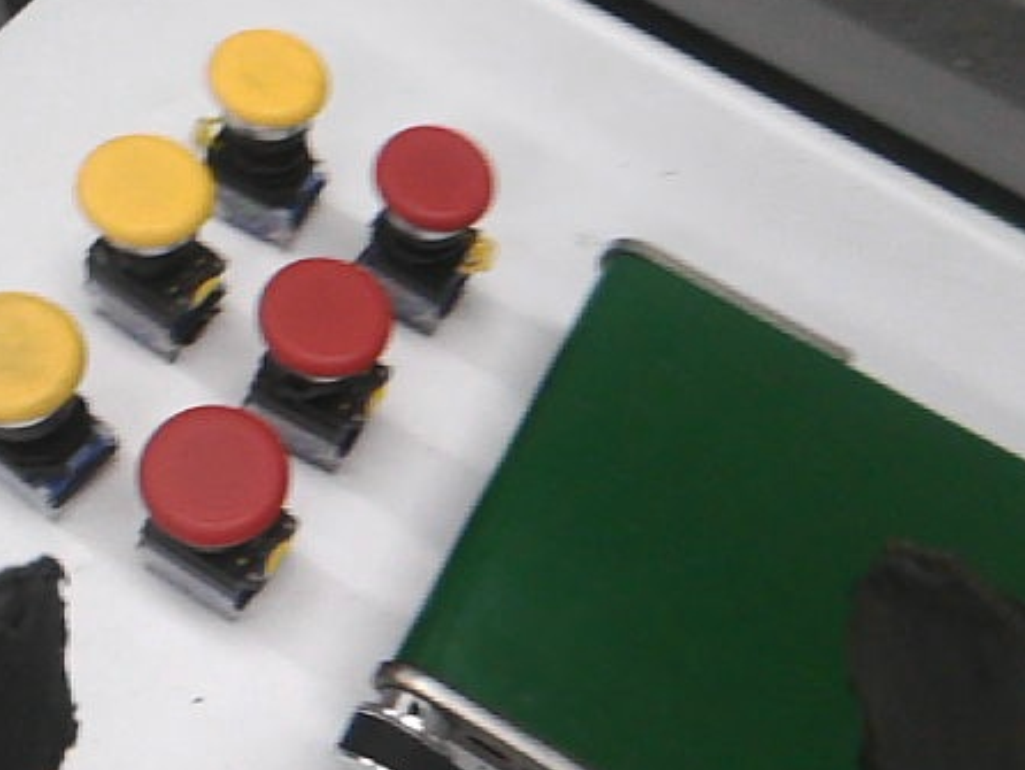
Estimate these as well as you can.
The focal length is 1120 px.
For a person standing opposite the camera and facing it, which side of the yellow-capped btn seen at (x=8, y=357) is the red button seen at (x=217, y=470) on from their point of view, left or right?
left

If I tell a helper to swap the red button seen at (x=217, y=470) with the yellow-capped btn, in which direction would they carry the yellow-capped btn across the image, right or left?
right

